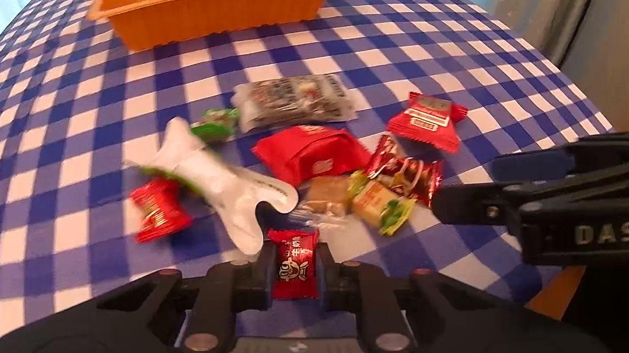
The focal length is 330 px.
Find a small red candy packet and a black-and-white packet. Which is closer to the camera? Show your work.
Small red candy packet: at (296, 265), depth ~ 13.5 cm
Black-and-white packet: at (293, 103), depth ~ 22.7 cm
Compare the depths: 13.5 < 22.7
Closer: small red candy packet
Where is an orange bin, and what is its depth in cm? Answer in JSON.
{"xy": [218, 11], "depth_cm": 29.5}
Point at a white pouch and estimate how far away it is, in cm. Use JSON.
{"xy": [218, 173], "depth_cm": 18.2}
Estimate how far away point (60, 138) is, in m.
0.226
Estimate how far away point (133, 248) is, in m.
0.174
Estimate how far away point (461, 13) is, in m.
0.411
